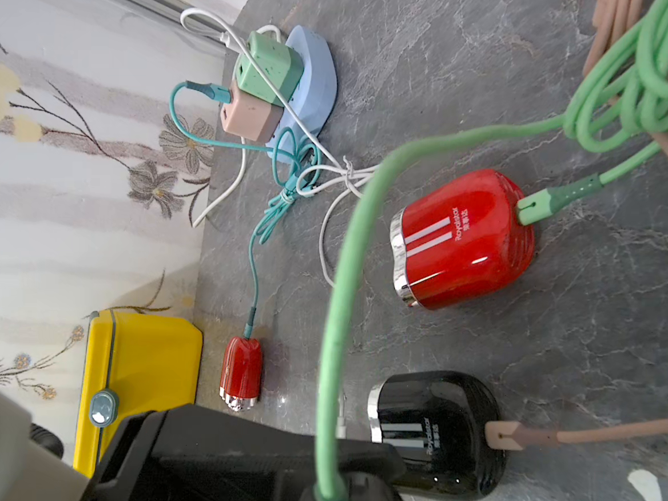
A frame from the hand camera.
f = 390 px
A curtain drawn sideways across the camera's view hides the green charger sooner than the red shaver at 460,242. Was it drawn from the left or right? left
Looking from the camera, where would a wedge on the red shaver at 460,242 stop it from drifting sideways into the green charger, left or right? left
Stretching a string straight from the camera to each, which of the red shaver at 460,242 or the green charger needs less string? the red shaver
In a depth map where nearer surfaces are rendered brighter, which of the green charger or the red shaver at 460,242 would appear darker? the green charger
